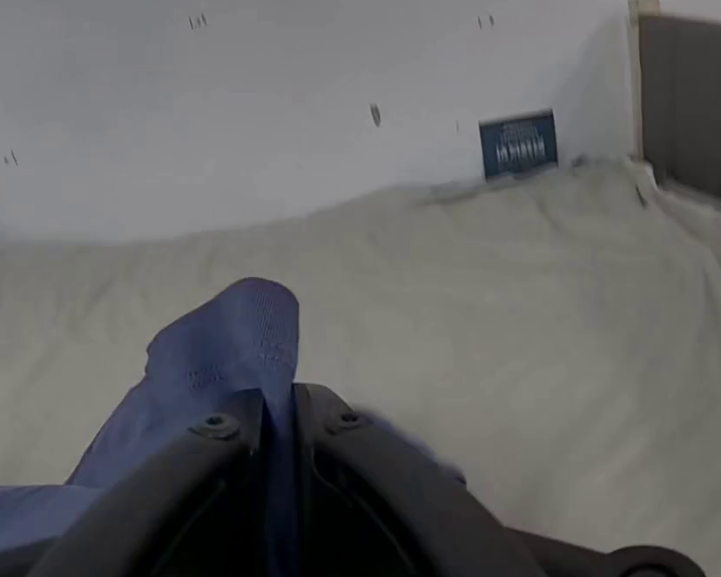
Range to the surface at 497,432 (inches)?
19.5 inches
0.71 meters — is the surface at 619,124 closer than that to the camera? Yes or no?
No
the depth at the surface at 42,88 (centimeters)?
98.4 centimeters
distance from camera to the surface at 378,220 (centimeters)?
98.9 centimeters
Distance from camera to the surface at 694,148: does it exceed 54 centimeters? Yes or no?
Yes
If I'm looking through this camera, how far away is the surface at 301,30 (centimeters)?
93.4 centimeters
